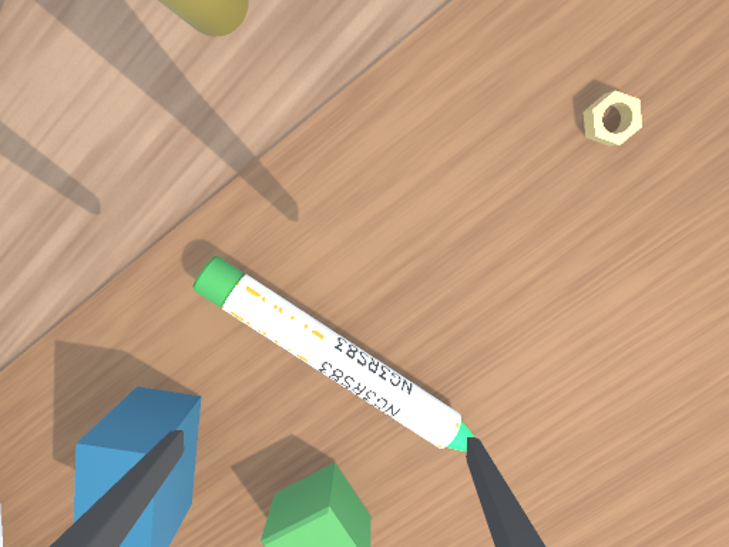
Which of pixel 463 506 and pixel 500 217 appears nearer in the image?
pixel 500 217

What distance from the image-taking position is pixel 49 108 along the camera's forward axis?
0.601ft

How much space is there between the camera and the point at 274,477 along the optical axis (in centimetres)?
21.3

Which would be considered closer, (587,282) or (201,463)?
(587,282)

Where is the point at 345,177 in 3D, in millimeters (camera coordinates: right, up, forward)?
(-7, 36, 185)

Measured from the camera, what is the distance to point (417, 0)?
173mm

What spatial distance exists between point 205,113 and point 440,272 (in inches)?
4.23

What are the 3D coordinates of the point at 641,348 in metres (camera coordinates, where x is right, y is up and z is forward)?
(0.111, -0.030, 0.197)

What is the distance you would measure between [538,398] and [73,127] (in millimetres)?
212

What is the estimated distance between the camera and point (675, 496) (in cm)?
21.1

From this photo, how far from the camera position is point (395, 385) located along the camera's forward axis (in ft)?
0.62

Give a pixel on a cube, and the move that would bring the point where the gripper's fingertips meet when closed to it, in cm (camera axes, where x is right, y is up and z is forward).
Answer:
[318,513], offset (-0.8, -5.0, 6.8)

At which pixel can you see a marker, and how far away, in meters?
[331, 353], 0.184 meters

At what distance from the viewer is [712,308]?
0.632 feet

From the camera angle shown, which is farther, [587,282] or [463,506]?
[463,506]

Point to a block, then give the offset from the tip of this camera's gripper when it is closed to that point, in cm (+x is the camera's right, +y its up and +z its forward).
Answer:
[128,446], offset (-7.0, -1.9, 5.1)

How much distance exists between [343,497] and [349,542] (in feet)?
0.06

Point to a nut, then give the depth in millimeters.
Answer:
[627,118], 174 millimeters

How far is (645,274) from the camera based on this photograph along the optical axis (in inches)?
7.49

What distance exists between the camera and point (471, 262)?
0.19 metres

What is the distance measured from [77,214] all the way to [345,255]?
0.11 m
